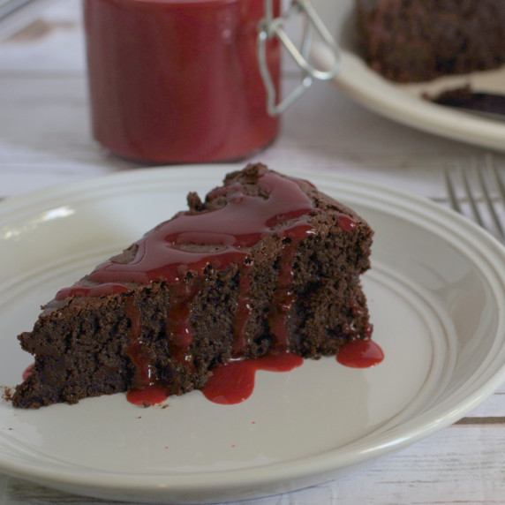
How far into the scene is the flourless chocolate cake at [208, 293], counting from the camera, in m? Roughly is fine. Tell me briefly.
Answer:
The estimated depth of the flourless chocolate cake at [208, 293] from the camera is 0.33 m.
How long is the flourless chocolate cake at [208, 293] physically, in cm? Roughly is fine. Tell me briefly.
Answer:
Taking its longest dimension, the flourless chocolate cake at [208, 293] measures about 12 cm.
